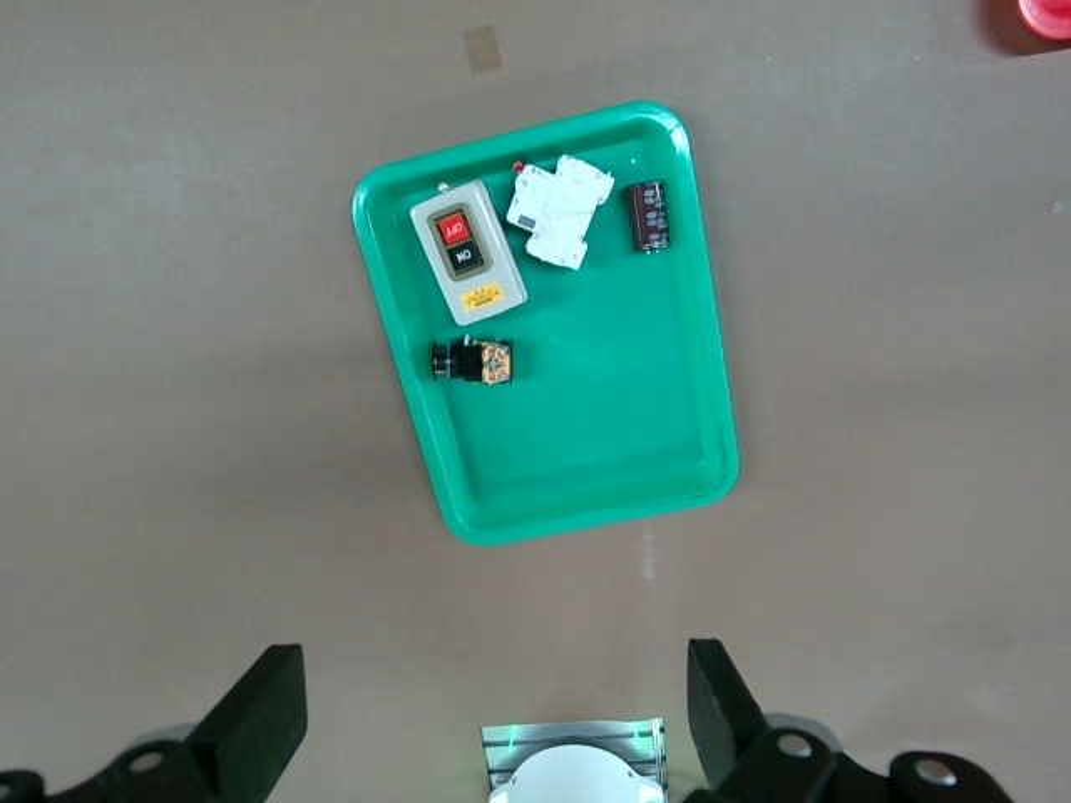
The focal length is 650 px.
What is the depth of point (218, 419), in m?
0.584
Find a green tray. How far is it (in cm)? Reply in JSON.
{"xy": [608, 430], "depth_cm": 57.1}
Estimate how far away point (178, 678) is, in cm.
67.2
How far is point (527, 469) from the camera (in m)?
0.586
